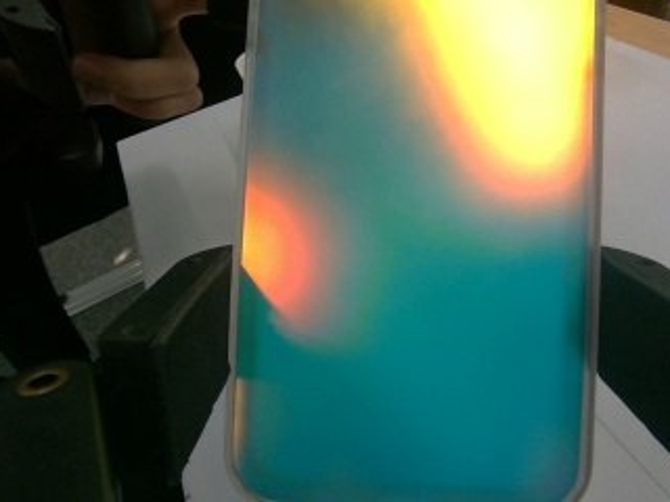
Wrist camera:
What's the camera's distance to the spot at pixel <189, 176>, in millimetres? Depth: 448 mm.
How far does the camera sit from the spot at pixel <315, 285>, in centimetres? I'd estimate 8.2 cm.
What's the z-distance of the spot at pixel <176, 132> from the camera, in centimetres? The depth is 51.2 cm.
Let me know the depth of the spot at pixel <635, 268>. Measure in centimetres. Depth: 7.6 cm.
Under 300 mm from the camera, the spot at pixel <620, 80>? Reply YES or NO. NO
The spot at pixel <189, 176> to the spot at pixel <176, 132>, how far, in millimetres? My estimate is 93 mm.
